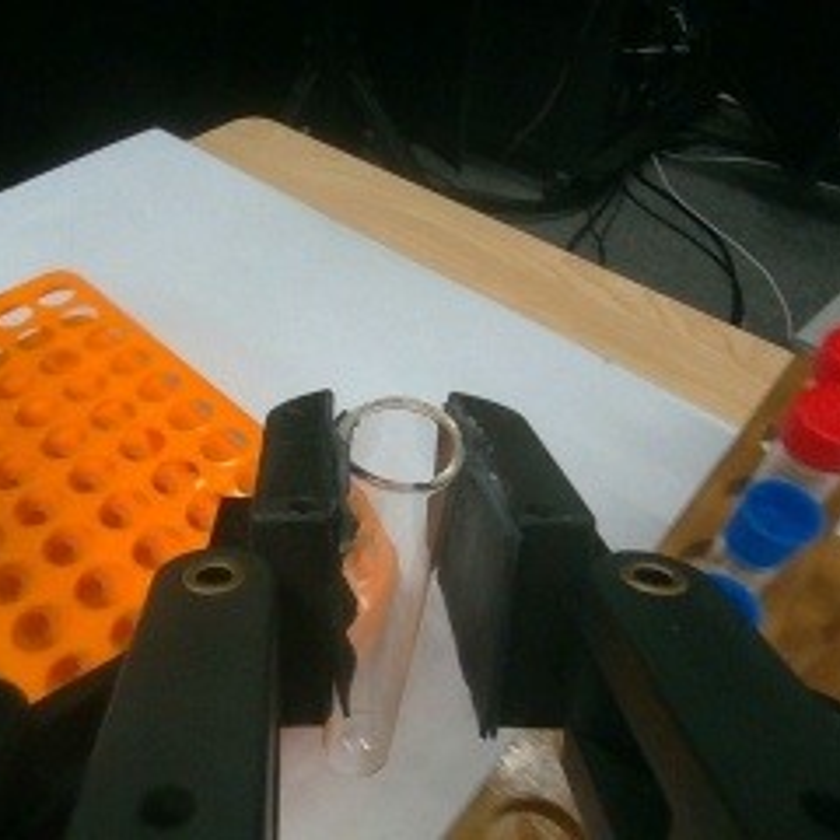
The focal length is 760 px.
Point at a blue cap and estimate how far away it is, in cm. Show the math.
Location: (775, 523)
Edge pixels: (735, 560), (805, 491)
Size in pixels = √((805 - 735)² + (560 - 491)²) = 98 px
Actual size ≈ 2.1 cm
Depth = focal length · actual size / size in pixels = 760 · 2.1 / 98 = 16.3 cm
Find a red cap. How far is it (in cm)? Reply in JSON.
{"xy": [838, 421], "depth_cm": 17.4}
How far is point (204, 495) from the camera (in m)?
0.27
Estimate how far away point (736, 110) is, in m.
1.83
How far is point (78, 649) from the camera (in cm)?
23.2
